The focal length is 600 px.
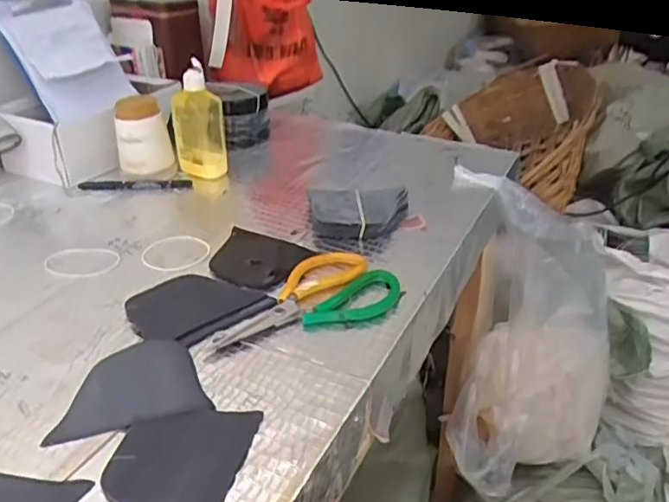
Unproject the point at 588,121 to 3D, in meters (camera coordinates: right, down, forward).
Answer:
(0.527, -0.269, 1.241)

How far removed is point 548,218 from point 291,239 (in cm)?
41.5

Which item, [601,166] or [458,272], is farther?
[601,166]

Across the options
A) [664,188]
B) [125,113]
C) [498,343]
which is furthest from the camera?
[664,188]

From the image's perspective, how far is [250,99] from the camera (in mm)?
899

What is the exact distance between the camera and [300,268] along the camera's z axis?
611 millimetres

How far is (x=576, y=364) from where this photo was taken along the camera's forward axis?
91.3 cm

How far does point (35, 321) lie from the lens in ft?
1.756

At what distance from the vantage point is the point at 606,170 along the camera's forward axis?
136.3 centimetres

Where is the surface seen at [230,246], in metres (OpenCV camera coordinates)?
(-0.119, -0.005, 0.683)

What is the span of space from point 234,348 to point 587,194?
1076mm

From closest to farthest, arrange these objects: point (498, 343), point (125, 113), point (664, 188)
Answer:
point (125, 113) → point (498, 343) → point (664, 188)

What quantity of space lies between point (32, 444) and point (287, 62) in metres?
0.787

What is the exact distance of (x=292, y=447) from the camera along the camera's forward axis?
0.419 meters

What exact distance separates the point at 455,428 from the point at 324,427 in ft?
1.373

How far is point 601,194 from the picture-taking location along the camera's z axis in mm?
1339

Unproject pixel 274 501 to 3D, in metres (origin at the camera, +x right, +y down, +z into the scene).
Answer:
(-0.038, 0.160, 0.382)

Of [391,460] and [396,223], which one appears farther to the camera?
[391,460]

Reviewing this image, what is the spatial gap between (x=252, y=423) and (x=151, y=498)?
0.285 feet

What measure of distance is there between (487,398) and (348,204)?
1.216ft

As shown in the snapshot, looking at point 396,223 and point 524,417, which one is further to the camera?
point 524,417

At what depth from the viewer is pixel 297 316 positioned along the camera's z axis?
21.24 inches

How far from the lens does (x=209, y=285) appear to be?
586mm
